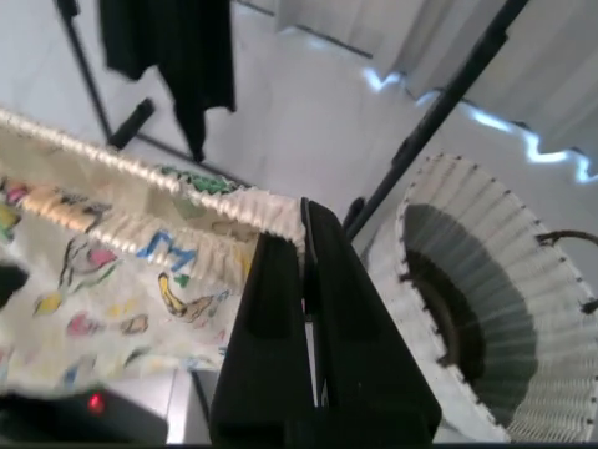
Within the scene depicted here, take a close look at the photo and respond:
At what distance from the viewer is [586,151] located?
1462 mm

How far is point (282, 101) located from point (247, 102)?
0.118 metres

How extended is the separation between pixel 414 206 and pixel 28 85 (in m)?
1.207

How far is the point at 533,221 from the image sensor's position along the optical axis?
2.527ft

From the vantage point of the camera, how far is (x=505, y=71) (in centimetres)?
136.0

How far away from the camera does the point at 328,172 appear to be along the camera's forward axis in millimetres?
1270

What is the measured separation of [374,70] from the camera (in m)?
1.482

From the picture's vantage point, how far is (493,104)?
4.813ft

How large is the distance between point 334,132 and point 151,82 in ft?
2.048

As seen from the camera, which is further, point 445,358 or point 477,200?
point 477,200

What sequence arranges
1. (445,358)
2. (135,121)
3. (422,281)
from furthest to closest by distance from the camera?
(135,121)
(422,281)
(445,358)

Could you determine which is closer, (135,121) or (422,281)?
(422,281)

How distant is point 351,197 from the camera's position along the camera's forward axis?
1.248 metres

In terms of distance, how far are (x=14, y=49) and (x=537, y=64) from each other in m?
1.668

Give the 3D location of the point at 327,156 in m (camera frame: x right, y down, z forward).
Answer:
(0.086, -0.215, 1.296)

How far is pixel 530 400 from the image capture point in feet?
2.465

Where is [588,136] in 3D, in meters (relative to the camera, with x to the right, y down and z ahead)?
(0.955, -0.291, 1.410)

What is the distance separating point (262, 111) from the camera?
1325 millimetres

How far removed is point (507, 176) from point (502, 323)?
0.685m

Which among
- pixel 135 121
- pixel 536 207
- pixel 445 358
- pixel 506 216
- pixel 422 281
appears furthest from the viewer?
pixel 536 207

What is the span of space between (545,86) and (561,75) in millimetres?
55

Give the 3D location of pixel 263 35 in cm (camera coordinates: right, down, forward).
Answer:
(-13.2, -69.0, 146.9)

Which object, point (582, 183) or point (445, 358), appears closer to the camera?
point (445, 358)
